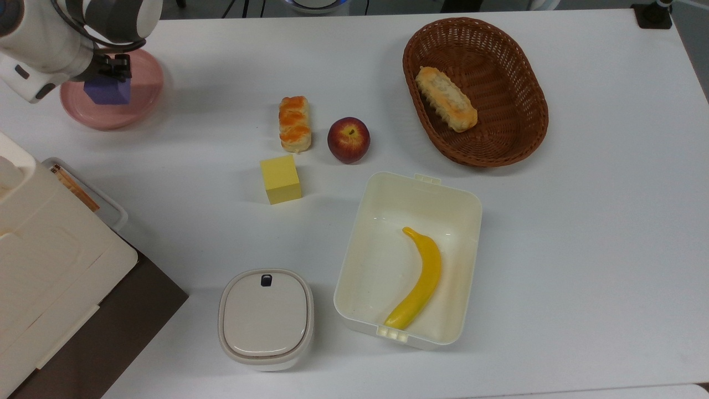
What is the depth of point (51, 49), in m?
0.618
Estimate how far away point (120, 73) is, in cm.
85.2
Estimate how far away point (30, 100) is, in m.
0.695
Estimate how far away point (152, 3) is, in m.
0.620
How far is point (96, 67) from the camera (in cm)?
75.9
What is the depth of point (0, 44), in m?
0.565
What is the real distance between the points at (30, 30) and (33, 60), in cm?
6.2
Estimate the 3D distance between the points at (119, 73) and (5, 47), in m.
0.283
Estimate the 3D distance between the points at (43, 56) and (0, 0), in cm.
8.7
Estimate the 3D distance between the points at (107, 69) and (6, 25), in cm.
25.1
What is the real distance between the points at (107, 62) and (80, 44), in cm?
12.1
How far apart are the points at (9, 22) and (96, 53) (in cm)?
20.2
